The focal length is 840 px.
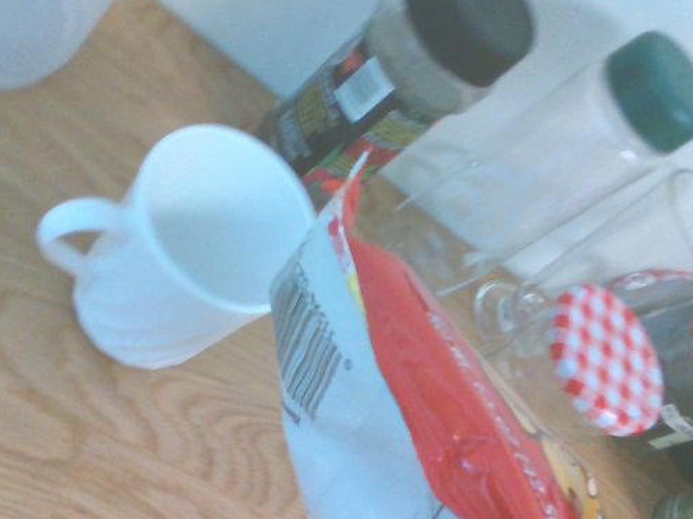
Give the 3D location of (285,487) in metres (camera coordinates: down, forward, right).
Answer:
(0.104, 0.386, -0.028)

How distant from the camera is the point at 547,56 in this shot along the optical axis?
0.474 meters

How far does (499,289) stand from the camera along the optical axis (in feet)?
1.810

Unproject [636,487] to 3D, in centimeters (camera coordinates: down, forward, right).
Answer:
(14.7, 55.5, 18.7)

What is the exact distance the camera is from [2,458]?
0.313 m

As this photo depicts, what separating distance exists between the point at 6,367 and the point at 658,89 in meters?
0.299

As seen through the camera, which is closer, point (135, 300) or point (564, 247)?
point (135, 300)

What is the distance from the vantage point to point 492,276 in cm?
56.2

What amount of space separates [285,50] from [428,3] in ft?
0.518

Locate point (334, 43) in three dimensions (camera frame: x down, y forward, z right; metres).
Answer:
(-0.125, 0.486, -0.007)

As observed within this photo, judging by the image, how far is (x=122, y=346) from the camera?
13.39 inches

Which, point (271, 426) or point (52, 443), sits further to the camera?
point (271, 426)

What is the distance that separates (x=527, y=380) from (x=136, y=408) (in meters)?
0.227

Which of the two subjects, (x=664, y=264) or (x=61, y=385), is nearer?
(x=61, y=385)

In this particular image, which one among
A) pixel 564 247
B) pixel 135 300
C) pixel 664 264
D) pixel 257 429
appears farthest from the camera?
pixel 564 247

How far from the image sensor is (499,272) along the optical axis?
22.45 inches

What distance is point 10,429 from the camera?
319 millimetres

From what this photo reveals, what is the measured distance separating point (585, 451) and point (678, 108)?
24.9 cm

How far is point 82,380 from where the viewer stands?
345 millimetres

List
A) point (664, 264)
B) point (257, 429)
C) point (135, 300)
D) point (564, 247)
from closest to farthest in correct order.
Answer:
point (135, 300) → point (257, 429) → point (664, 264) → point (564, 247)

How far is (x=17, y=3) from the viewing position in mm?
322

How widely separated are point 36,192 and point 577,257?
1.026 feet

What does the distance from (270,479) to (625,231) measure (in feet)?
0.808
